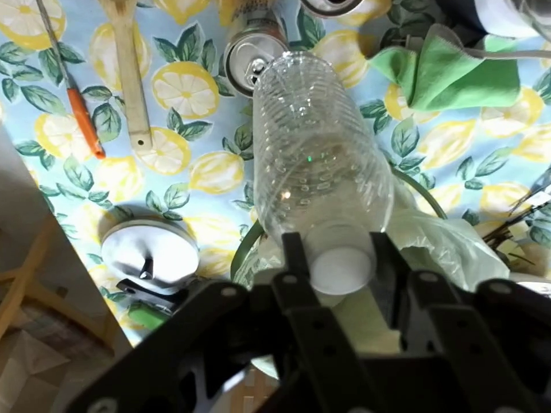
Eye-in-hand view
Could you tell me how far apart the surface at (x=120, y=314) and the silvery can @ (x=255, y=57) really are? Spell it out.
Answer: Sixty-six centimetres
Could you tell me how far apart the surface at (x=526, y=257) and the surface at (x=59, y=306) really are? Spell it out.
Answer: One hundred thirty-nine centimetres
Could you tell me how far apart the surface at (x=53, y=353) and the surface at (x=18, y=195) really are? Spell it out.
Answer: Sixty-two centimetres
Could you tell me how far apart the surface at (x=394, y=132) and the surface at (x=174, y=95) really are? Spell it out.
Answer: Twenty-nine centimetres
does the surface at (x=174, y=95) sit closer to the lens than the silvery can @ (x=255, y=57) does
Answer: No
